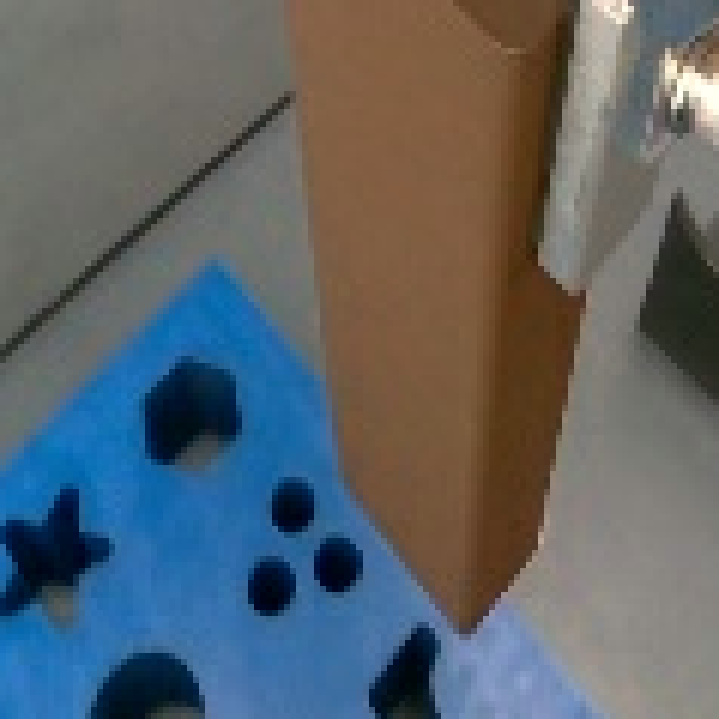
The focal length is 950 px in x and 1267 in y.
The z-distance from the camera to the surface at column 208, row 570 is 0.37 m.
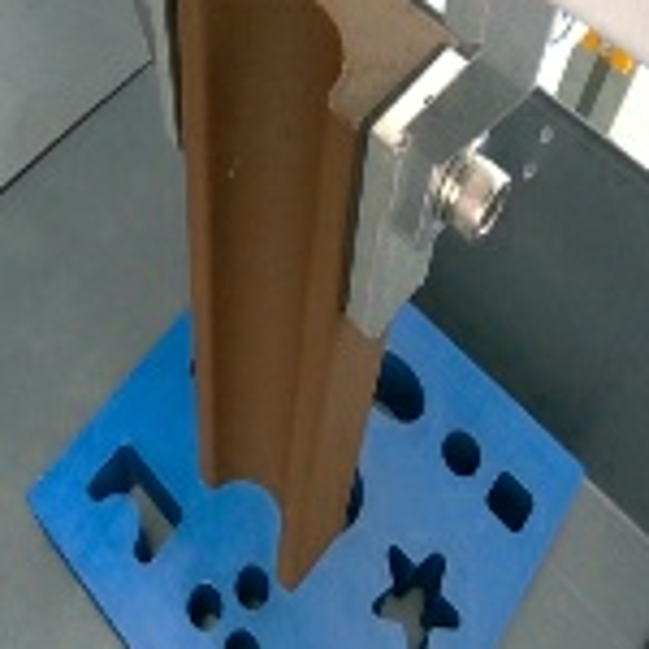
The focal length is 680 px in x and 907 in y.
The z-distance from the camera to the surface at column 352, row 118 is 0.11 m.
